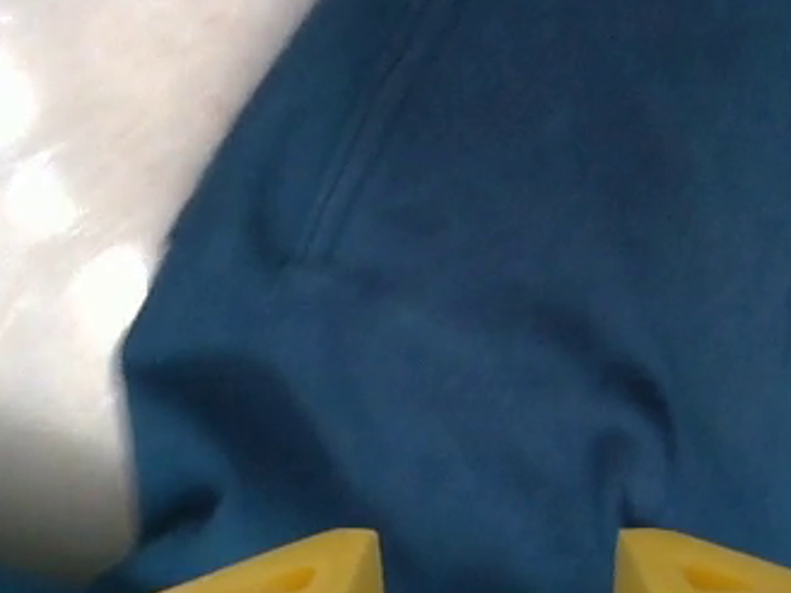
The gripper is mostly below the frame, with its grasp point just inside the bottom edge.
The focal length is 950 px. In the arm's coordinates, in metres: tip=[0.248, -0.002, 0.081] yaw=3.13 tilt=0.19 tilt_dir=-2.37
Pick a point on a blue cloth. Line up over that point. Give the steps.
Blue cloth: pixel (758, 165)
Spot straight below the gripper: (442, 329)
Gap right in the picture ≈ 0.050 m
Gap up in the picture ≈ 0.025 m
Picture right, in the arm's axes = (cos(yaw), sin(yaw)) = (cos(3.13), sin(3.13)) = (-1.000, 0.012)
Picture up, in the arm's axes = (-sin(yaw), cos(yaw)) = (-0.012, -1.000)
Move = gap right × picture right + gap up × picture up = 0.050 × (-1.000, 0.012) + 0.025 × (-0.012, -1.000) = (-0.050, -0.024) m
New position = tip + move = (0.248, -0.002) + (-0.050, -0.024) = (0.198, -0.026) m
Length of the move = √((-0.050)² + (-0.024)²) = 0.055 m
Already lined up (within 0.02 m)? 0.055 ≥ 0.02, so no
